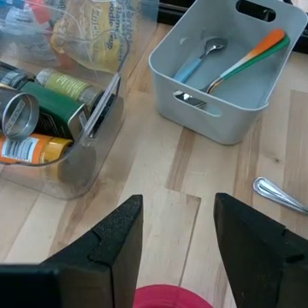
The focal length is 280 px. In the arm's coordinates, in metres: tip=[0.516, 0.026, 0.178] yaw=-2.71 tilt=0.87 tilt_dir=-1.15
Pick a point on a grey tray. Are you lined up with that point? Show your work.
Grey tray: pixel (248, 91)
Going straight down, the gripper lands at: (163, 272)
Offset right in the picture ≈ 0.121 m
Offset up in the picture ≈ 0.233 m
Picture right, in the arm's axes = (cos(yaw), sin(yaw)) = (cos(-2.71), sin(-2.71)) = (-0.908, -0.418)
Picture up, in the arm's axes = (-sin(yaw), cos(yaw)) = (0.418, -0.908)
Move = offset right × picture right + offset up × picture up = 0.121 × (-0.908, -0.418) + 0.233 × (0.418, -0.908) = (-0.012, -0.262) m
Goal = tip + move = (0.516, 0.026) + (-0.012, -0.262) = (0.504, -0.236) m
Length of the move = √((-0.012)² + (-0.262)²) = 0.262 m
Lined up (within 0.02 m)? 0.262 ≥ 0.02, so no
